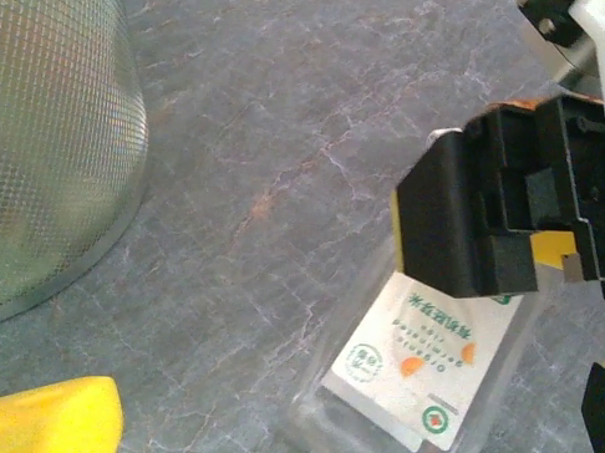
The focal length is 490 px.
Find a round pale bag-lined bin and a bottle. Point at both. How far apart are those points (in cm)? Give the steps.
Round pale bag-lined bin: at (49, 132), depth: about 19.0 cm
Bottle: at (392, 411), depth: about 20.5 cm
Gap across the image: about 17.8 cm
Depth gap = 20.5 - 19.0 = 1.5 cm
Straight-line distance = sqrt(gap across the image^2 + depth gap^2) = sqrt(17.8^2 + 1.5^2) = 17.9 cm
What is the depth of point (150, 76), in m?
0.350
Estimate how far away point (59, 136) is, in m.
0.196
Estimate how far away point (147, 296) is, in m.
0.271
